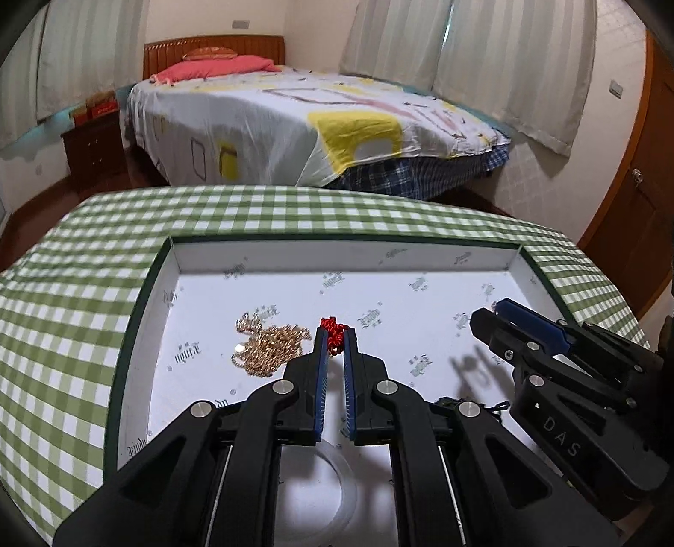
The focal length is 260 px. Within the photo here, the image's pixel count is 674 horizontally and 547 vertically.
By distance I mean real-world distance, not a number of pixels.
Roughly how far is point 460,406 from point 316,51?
8.505ft

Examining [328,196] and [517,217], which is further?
[517,217]

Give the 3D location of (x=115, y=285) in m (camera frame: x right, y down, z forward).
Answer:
(-0.189, 0.010, 0.166)

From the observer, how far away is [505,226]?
369 millimetres

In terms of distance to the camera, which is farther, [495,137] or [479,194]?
[479,194]

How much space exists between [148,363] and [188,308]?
5.2cm

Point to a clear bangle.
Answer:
(342, 478)

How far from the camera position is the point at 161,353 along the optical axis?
0.136 metres

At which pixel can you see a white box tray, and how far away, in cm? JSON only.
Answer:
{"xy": [293, 263], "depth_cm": 19.8}

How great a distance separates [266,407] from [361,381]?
3.3 centimetres

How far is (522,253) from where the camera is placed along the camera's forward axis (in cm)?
22.8

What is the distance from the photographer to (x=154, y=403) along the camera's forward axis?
0.368 ft

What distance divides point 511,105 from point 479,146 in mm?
550

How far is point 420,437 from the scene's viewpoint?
0.186ft

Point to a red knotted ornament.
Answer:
(333, 334)

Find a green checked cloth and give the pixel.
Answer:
[58,316]

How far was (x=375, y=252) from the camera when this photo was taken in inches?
8.10

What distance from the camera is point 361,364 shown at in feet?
0.304

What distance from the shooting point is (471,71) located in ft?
3.417

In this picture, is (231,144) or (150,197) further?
(231,144)

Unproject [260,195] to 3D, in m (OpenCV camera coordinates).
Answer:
(-0.096, -0.098, 0.315)
